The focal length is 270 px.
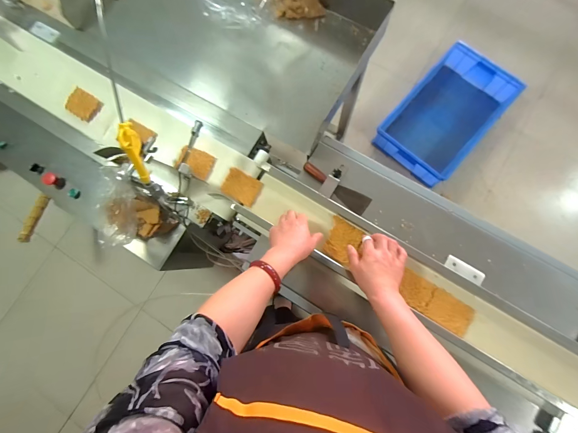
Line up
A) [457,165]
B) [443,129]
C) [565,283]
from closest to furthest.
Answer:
[565,283] < [457,165] < [443,129]

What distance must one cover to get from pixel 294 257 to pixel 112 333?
47.21 inches

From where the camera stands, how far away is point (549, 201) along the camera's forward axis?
4.446 feet

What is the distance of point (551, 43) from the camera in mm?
1486

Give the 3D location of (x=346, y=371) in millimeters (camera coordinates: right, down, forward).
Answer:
(62, 168, 294)

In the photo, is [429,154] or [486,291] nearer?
[486,291]

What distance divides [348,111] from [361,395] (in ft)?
3.329

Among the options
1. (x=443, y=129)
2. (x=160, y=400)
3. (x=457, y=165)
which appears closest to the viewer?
(x=160, y=400)

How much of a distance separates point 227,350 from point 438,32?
1854mm

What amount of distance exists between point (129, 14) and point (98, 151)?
46.4cm

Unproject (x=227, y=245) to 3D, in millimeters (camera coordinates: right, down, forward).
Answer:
(-266, 126, 1183)

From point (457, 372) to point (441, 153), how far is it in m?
1.268

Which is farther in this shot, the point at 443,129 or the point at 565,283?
the point at 443,129

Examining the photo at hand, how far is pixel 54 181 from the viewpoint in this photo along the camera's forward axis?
2.645 feet

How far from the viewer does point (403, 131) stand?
134.0cm

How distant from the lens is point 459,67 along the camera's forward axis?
1.360 meters

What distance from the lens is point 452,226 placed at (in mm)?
617

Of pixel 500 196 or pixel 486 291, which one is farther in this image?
pixel 500 196

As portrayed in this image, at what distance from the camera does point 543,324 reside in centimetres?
57.2

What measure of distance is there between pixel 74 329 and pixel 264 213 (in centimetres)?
151.4

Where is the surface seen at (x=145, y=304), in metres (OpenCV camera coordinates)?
(-0.704, 0.431, 1.338)

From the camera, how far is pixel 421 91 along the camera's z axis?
1.384m

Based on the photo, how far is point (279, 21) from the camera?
0.762m
